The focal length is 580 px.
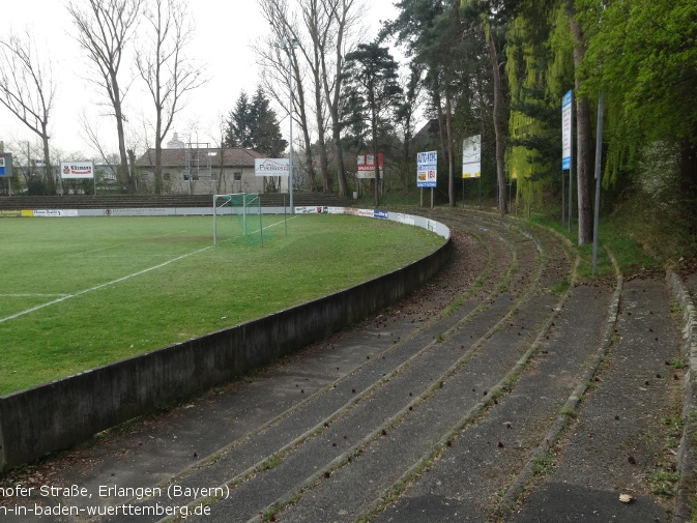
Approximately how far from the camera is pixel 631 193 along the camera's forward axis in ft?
75.1

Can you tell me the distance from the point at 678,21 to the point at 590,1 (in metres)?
3.06

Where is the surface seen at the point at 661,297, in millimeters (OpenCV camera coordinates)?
(6005, 697, 11389)

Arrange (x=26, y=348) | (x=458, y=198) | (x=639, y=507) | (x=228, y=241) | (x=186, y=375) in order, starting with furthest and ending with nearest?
(x=458, y=198), (x=228, y=241), (x=26, y=348), (x=186, y=375), (x=639, y=507)

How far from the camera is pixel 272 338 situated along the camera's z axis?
31.8 feet

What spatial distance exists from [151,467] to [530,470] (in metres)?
3.75

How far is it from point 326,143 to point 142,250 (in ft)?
153

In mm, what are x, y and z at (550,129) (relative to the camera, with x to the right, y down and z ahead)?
(8662, -5648, 25300)

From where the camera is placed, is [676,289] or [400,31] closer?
[676,289]

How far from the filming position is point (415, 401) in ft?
23.5

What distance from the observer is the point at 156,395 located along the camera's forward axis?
7507 mm

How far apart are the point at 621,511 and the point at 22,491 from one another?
17.0 ft

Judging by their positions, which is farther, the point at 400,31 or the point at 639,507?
the point at 400,31

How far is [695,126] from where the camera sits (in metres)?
13.5

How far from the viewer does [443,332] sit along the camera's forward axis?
1110cm

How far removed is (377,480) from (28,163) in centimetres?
8357

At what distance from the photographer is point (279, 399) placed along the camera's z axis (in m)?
8.09

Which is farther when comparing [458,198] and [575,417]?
[458,198]

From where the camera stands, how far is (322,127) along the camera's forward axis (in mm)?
57823

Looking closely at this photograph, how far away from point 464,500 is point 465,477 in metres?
0.41

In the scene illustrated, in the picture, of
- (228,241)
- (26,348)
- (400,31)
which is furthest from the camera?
(400,31)

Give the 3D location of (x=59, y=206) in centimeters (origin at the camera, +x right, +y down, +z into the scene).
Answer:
(-2981, -566, 5919)

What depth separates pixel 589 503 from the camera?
14.1 ft
